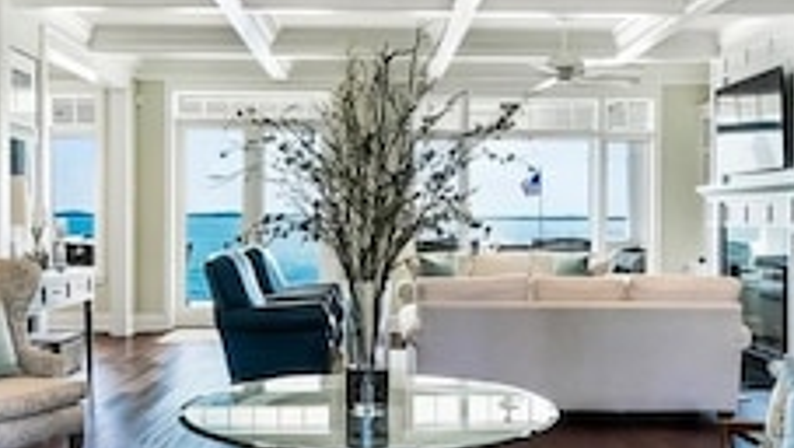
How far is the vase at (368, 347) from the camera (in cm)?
300.0
